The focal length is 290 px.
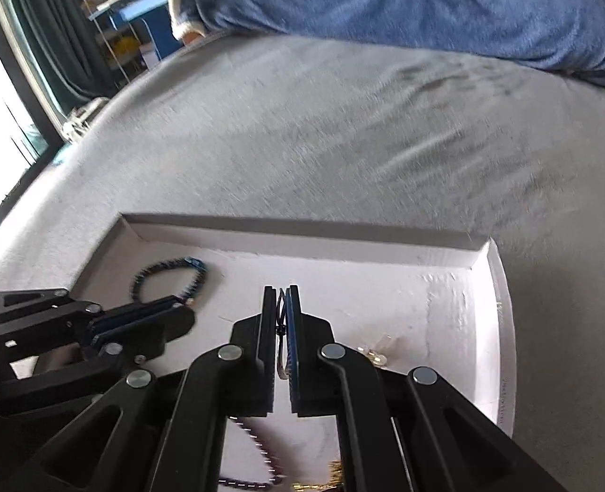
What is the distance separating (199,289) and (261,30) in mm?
767

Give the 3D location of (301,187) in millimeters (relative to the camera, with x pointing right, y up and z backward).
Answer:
(-1, 53, -262)

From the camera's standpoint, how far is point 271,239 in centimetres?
19.8

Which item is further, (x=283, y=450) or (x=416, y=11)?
(x=416, y=11)

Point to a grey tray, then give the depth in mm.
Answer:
[489,274], 147 mm

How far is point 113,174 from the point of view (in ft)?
1.10

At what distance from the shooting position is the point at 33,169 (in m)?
1.28

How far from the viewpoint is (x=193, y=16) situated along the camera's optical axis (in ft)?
2.02

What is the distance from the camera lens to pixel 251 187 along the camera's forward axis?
0.27 metres

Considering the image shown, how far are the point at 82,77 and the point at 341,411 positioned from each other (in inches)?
83.10

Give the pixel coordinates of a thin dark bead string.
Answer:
(258, 449)

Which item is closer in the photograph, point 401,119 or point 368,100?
point 401,119

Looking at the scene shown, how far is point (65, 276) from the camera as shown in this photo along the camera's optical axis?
0.24 meters

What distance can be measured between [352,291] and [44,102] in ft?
7.06

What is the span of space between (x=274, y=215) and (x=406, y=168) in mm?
132

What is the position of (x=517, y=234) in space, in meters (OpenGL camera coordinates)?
(0.179, 0.005, -0.192)

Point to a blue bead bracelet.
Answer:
[172, 279]

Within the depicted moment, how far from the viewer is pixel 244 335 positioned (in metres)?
0.09

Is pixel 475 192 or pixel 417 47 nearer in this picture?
pixel 475 192

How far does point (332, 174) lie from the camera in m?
0.27
